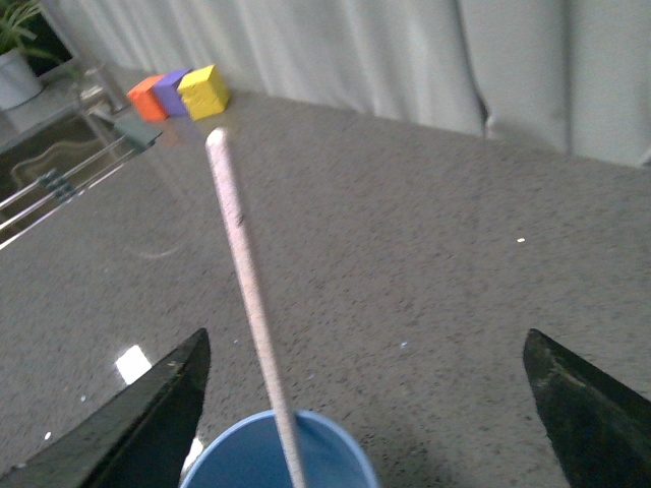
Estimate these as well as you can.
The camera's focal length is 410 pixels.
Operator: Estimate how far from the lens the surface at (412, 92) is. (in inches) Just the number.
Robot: 17.1
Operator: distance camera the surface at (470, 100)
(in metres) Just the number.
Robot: 0.377
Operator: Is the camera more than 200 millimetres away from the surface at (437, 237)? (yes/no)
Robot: Yes
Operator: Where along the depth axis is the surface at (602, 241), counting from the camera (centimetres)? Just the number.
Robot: 29.4
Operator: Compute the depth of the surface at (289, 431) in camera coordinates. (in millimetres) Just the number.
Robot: 144
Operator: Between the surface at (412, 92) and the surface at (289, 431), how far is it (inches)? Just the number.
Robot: 15.2
